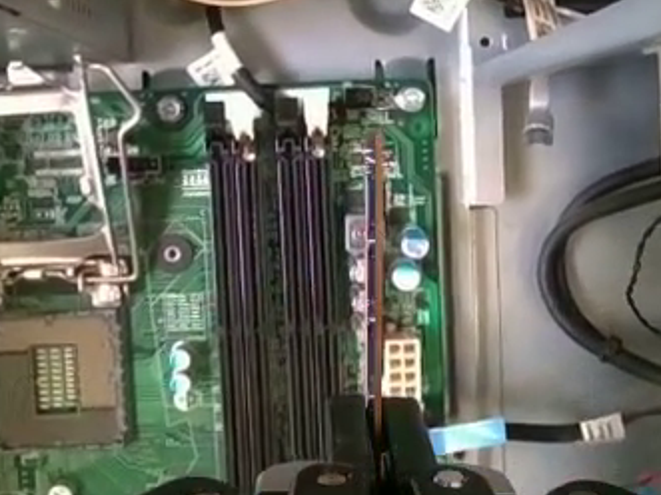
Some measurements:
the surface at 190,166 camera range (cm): 24
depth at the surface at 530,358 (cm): 26
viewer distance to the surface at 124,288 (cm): 24
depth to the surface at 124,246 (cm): 24
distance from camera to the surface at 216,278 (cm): 24
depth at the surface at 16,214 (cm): 24
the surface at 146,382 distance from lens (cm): 24
